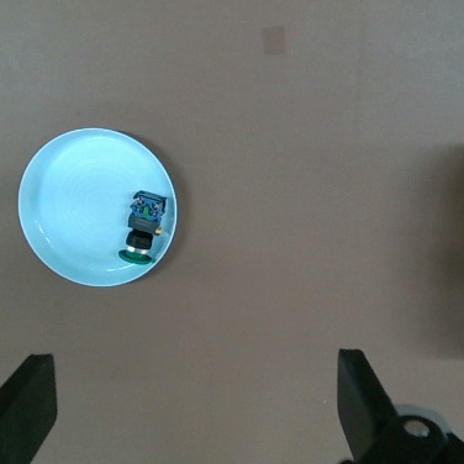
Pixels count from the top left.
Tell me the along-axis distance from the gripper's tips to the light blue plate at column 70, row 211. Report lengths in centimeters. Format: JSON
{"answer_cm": 40.0}
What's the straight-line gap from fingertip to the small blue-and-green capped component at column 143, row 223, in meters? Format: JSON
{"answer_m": 0.373}
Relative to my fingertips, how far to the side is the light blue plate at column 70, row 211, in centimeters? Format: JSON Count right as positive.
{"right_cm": -17.8}
